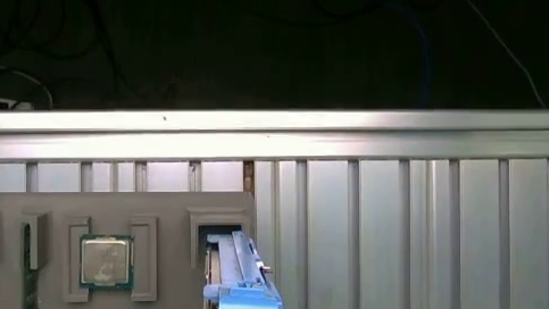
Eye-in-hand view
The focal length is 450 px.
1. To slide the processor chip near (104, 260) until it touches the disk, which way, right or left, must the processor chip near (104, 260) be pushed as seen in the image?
Right.
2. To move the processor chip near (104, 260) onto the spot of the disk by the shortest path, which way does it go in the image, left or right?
Right.
